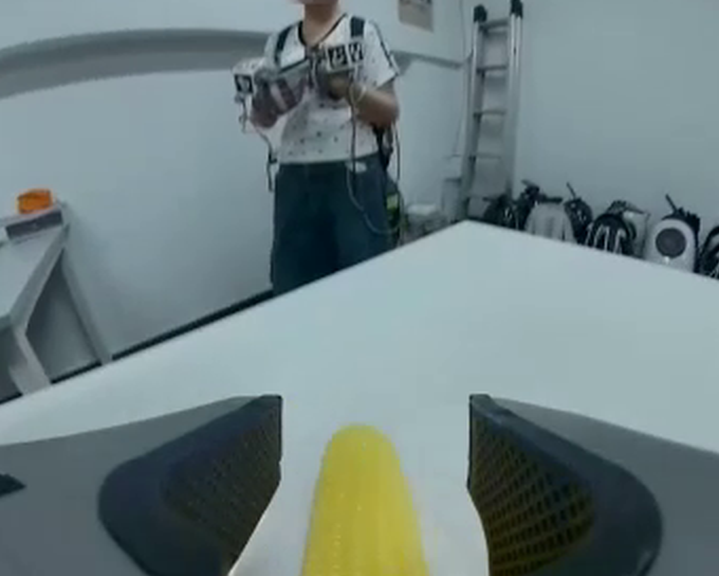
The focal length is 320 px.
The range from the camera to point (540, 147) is 2.22 m.
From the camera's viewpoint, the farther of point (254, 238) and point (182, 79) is point (254, 238).
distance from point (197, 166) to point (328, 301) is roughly 1.40 m
